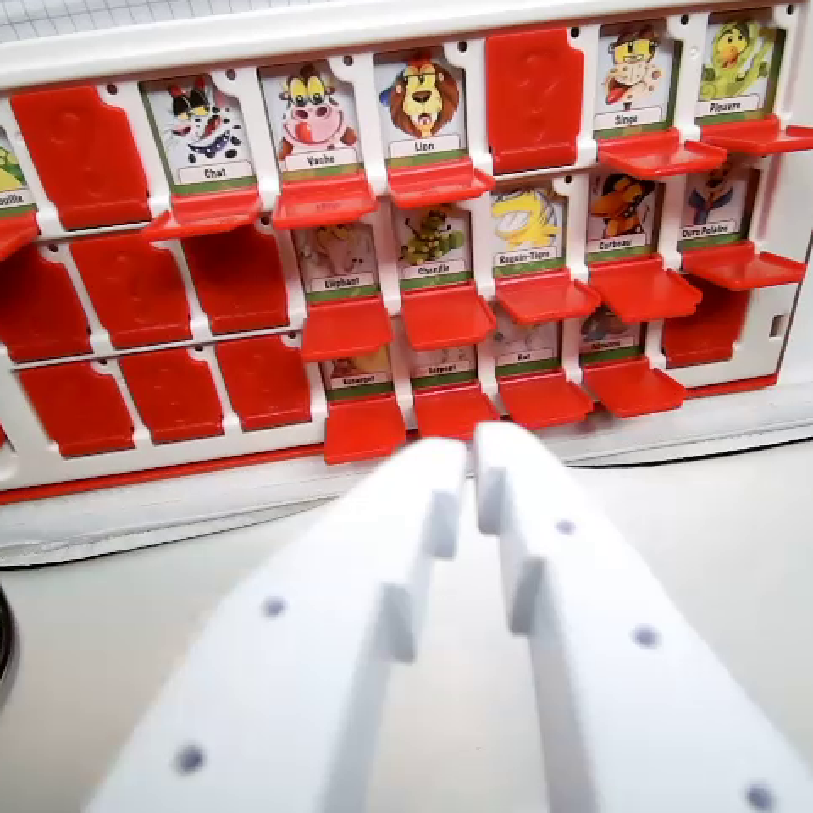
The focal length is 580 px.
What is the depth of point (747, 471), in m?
0.244
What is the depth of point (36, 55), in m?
0.150
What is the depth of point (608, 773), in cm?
4.6
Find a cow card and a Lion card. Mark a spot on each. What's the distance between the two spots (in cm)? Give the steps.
Cow card: at (309, 105), depth ≈ 16.9 cm
Lion card: at (422, 88), depth ≈ 17.0 cm
Offset in the image plane ≈ 3.3 cm
Depth offset = 17.0 − 16.9 = 0.1 cm
Straight-line distance = √(offset in the image plane² + depth offset²) = √(3.3² + 0.1²) = 3.3 cm
